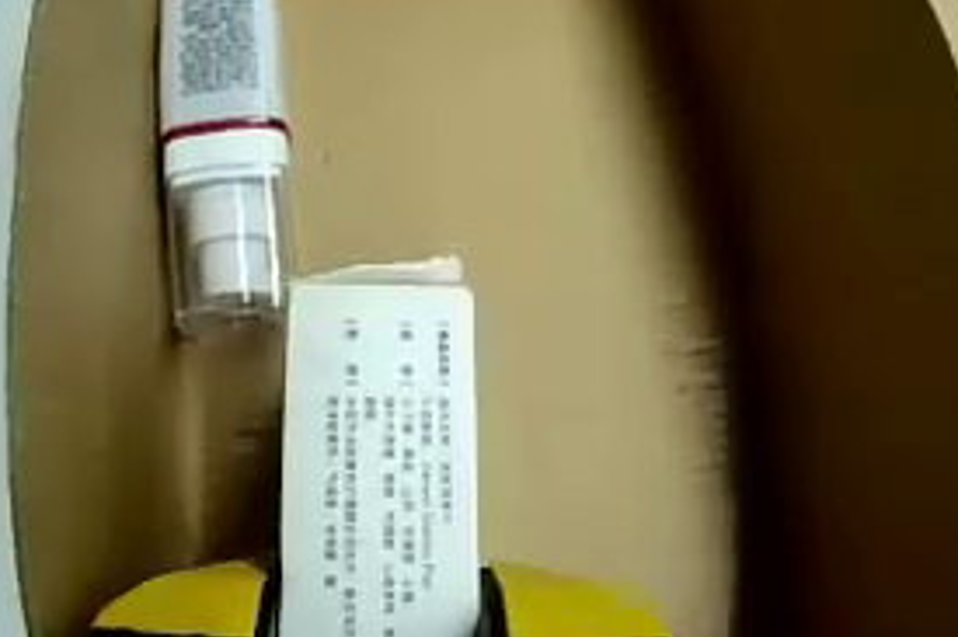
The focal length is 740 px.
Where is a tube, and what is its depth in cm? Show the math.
Location: (224, 137)
Endpoints: (161, 100), (283, 100)
Apparent span = 283 − 161 = 122 px
Physical span ≈ 2.7 cm
Depth = focal length × physical span ÷ apparent span = 740 × 2.7 ÷ 122 = 16.4 cm
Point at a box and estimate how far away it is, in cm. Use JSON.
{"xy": [681, 33], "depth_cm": 19.8}
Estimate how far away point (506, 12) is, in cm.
20.1
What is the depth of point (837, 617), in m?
0.127
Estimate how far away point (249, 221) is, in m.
0.152
